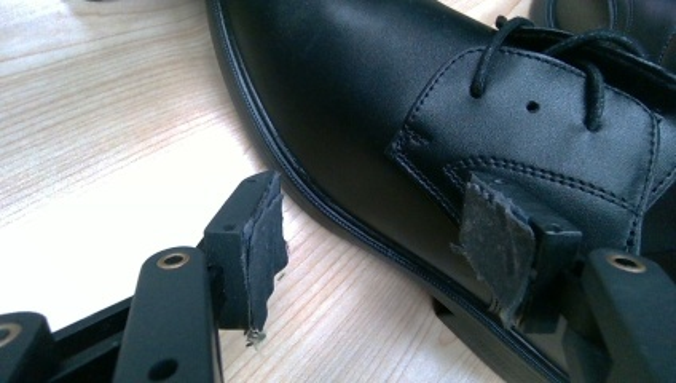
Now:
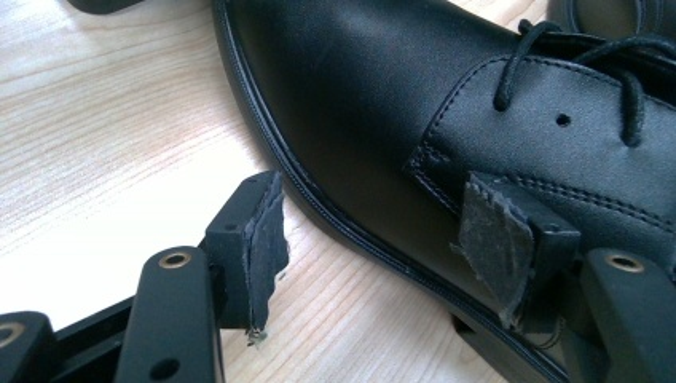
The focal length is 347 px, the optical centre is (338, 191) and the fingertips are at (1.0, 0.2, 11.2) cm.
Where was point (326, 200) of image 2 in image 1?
[312, 184]
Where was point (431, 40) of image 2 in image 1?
[414, 32]
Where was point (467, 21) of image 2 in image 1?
[448, 16]
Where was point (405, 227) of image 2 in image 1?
[388, 210]
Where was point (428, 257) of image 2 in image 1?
[409, 240]
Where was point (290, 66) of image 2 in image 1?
[281, 54]
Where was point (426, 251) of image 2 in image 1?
[408, 233]
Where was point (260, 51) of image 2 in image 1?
[252, 40]
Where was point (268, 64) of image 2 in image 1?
[259, 53]
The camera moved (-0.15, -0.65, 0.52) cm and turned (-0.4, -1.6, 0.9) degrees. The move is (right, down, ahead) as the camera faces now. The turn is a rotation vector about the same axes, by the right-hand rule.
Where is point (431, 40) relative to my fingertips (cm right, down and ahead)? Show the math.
In image 1: (414, 32)
Lens distortion: small
With the camera's turn undone = (414, 32) rotated by (0.4, 1.6, -0.9) degrees = (422, 27)
Parallax in y = 27 − 40 = -13 px
Pixels from centre = 27 − 191 = -164 px
Depth = (focal length × move down − pixels from centre × move ahead) / parallax = (347 × (-0.65) − (-164) × 0.52) / (-13) = (-225.55 − (-85.28)) / (-13) = -140.27 / (-13) = 10.8 cm
Right of the camera = (x − centre x) × depth / focal length = (431 − 338) × 10.8 / 347 = 2.9 cm
Down from the camera = (y − centre y) × depth / focal length = (40 − 191) × 10.8 / 347 = -4.7 cm
From the fingertips = (right, down, depth) − fingertips = (2.9, -4.7, 10.8) − (1.0, 0.2, 11.2) = (1.9, -4.9, -0.4) cm
Between the fingers? no
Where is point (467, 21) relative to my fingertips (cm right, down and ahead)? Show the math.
In image 1: (448, 16)
Lens distortion: small
With the camera's turn undone = (448, 16) rotated by (0.4, 1.6, -0.9) degrees = (456, 10)
Parallax in x = 456 − 467 = -11 px
Pixels from centre = 456 − 338 = 118 px
Depth = (focal length × move right − pixels from centre × move ahead) / parallax = (347 × (-0.15) − 118 × 0.52) / (-11) = (-52.05 − 61.36) / (-11) = -113.41 / (-11) = 10.3 cm
Right of the camera = (x − centre x) × depth / focal length = (467 − 338) × 10.3 / 347 = 3.8 cm
Down from the camera = (y − centre y) × depth / focal length = (21 − 191) × 10.3 / 347 = -5.0 cm
From the fingertips = (right, down, depth) − fingertips = (3.8, -5.0, 10.3) − (1.0, 0.2, 11.2) = (2.8, -5.2, -0.9) cm
Between the fingers? no
